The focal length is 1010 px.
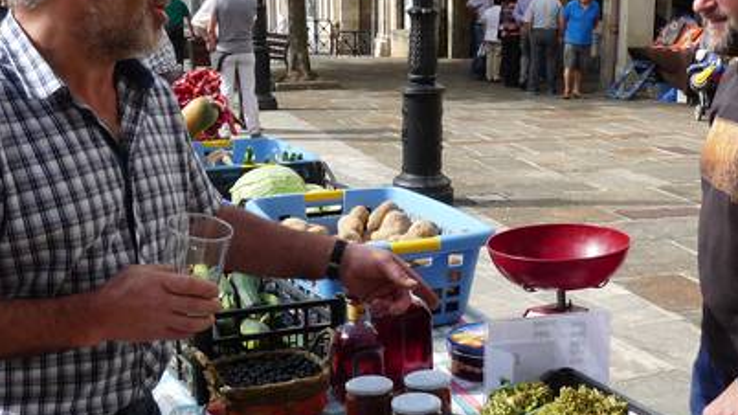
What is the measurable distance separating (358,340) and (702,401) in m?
0.95

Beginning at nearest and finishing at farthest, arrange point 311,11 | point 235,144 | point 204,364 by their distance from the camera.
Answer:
point 204,364
point 235,144
point 311,11

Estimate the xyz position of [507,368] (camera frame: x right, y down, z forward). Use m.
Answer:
(0.31, 0.36, 2.23)

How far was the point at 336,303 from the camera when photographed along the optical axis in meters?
2.79

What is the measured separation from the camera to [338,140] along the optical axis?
13.1 metres

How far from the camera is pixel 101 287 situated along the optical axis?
5.92 feet

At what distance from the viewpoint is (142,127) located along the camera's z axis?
6.70 ft

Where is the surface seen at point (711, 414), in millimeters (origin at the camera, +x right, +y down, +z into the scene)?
(749, 453, 2165)

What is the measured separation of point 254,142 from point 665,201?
16.2 ft

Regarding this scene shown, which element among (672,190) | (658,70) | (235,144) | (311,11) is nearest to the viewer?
(235,144)

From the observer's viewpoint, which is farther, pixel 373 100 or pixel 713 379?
pixel 373 100

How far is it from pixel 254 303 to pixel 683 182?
25.6 feet

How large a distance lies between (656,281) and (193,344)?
4.64 m

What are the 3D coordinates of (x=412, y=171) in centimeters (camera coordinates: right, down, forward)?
(38, -31, 889)

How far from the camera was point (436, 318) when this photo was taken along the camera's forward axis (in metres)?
3.23

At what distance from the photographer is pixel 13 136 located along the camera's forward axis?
1.80 m

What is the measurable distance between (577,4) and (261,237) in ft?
48.5

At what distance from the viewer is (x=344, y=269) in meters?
2.42

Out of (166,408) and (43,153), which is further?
(166,408)

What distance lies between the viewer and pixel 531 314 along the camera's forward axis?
2390 millimetres

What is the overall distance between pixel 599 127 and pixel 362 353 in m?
11.7

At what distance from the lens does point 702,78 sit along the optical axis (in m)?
13.3

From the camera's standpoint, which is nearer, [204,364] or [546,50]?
[204,364]
